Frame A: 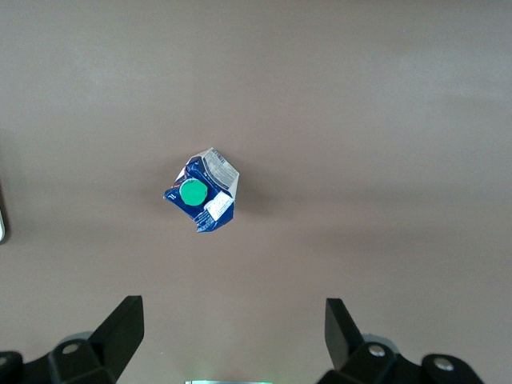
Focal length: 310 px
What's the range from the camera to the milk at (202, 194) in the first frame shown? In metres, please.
0.384 m.
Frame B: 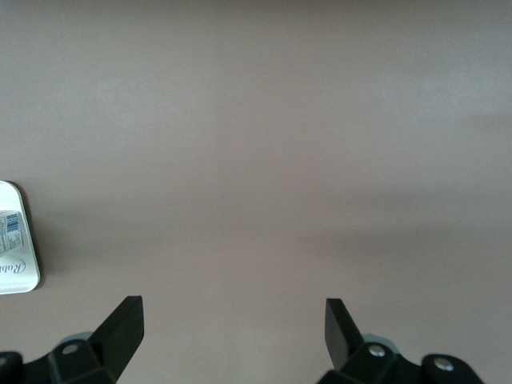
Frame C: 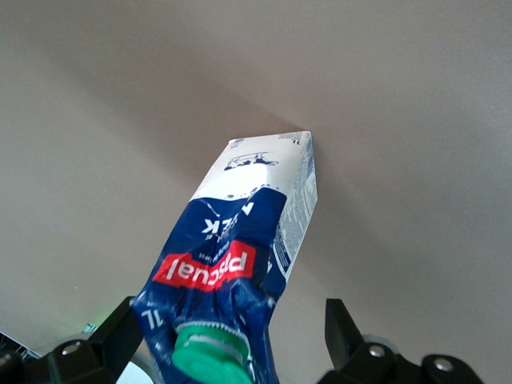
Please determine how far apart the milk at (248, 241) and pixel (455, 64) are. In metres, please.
0.194 m.
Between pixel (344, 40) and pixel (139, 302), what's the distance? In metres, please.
0.215 m.
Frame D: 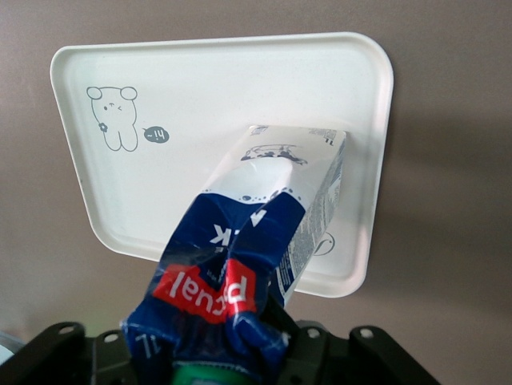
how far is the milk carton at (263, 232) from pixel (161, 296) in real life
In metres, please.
0.044 m.
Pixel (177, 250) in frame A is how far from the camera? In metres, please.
0.608 m.
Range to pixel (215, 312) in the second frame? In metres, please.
0.611 m.
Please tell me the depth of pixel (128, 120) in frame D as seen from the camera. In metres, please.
0.299 m.
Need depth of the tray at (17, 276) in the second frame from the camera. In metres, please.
0.594 m.
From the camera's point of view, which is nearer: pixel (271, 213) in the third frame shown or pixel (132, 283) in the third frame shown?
Pixel (271, 213) in the third frame shown.
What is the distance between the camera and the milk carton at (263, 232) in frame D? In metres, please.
0.121 m.
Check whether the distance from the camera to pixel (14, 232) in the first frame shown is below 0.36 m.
No.
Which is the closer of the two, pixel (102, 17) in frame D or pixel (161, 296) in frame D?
Pixel (161, 296) in frame D.
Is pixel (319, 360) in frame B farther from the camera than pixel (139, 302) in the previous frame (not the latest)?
Yes.
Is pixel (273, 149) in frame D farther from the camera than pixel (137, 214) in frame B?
No.
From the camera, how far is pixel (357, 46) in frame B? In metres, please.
0.518 m.
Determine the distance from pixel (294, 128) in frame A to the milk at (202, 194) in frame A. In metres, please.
0.248 m.
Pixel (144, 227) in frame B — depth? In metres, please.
0.581 m.
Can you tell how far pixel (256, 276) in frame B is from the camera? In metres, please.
0.596 m.
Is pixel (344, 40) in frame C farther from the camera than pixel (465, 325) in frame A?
No.
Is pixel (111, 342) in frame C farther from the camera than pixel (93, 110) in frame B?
No.
